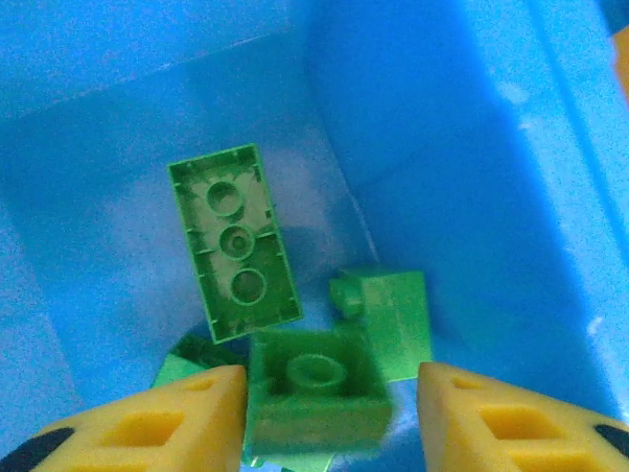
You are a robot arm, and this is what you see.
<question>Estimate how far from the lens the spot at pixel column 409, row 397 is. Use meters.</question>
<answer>0.168 meters</answer>
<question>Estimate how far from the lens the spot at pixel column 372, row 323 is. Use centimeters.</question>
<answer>12.3 centimeters</answer>
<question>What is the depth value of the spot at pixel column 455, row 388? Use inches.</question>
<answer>3.0 inches</answer>
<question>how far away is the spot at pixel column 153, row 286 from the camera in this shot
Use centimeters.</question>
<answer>16.1 centimeters</answer>
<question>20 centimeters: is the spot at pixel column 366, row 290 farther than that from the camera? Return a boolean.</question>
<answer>False</answer>
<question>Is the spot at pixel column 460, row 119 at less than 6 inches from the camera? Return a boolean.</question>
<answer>True</answer>
